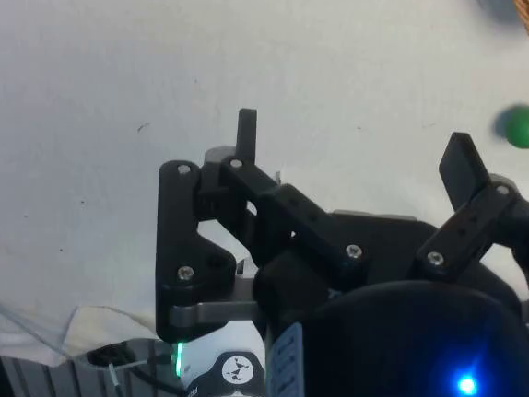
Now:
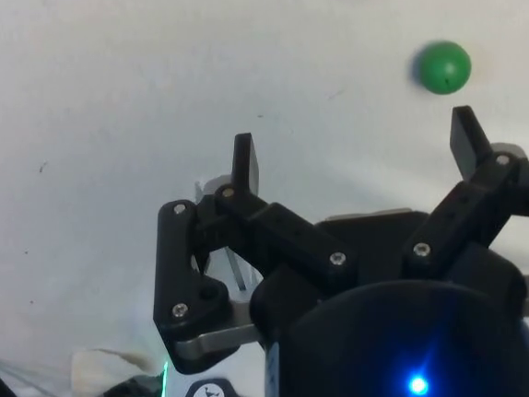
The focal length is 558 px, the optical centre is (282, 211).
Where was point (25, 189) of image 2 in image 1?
[114, 143]
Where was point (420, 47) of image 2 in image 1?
[509, 106]
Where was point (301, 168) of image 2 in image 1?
[371, 179]
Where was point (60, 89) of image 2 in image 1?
[197, 63]
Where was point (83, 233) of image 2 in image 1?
[149, 195]
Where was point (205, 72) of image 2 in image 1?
[332, 80]
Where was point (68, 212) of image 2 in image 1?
[145, 173]
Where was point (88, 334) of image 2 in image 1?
[104, 291]
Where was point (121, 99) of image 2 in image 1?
[247, 85]
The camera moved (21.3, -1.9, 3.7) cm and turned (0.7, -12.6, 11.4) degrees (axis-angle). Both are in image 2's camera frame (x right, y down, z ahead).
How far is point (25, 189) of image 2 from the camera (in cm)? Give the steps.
In image 1: (114, 143)
Lens distortion: small
Corrected for the turn = (114, 143) rotated by (-0.7, 12.6, -11.4) degrees = (232, 174)
Disparity in x = 232 − 25 = 207 px
Pixels from centre = 232 − 282 = -50 px
Depth = (focal length × move right − pixels from centre × move ahead) ÷ disparity = (558 × 21.3 − (-50) × 3.7) ÷ 207 = (11885.4 − (-185)) ÷ 207 = 12070.4 ÷ 207 = 58.3 cm
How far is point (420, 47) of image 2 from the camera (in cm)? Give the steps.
In image 1: (509, 106)
Lens distortion: small
Corrected for the turn = (509, 106) rotated by (-0.7, 12.6, -11.4) degrees = (638, 40)
Disparity in x = 638 − 420 = 218 px
Pixels from centre = 638 − 282 = 356 px
Depth = (focal length × move right − pixels from centre × move ahead) ÷ disparity = (558 × 21.3 − 356 × 3.7) ÷ 218 = (11885.4 − 1317.2) ÷ 218 = 10568.2 ÷ 218 = 48.5 cm
